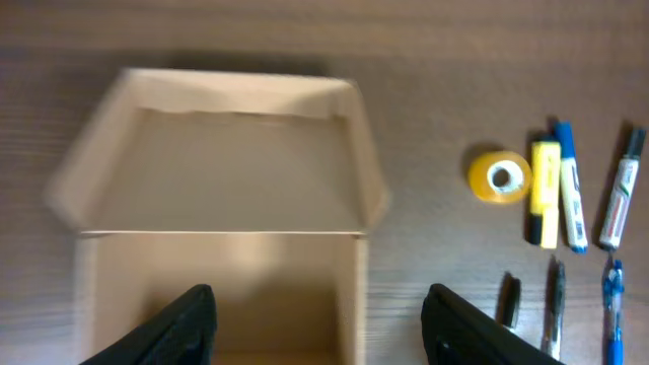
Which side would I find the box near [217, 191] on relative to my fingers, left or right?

left

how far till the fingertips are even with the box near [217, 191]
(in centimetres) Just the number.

14.9

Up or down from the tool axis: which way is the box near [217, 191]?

down

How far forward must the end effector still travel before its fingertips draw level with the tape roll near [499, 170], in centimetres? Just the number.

24.9

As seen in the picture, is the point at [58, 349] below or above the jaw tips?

Below

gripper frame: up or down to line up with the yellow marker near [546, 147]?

down

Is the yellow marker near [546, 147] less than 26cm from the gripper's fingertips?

No

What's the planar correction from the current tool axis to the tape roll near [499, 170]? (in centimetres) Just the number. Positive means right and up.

(18.4, -6.9)

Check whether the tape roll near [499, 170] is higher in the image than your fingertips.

Yes

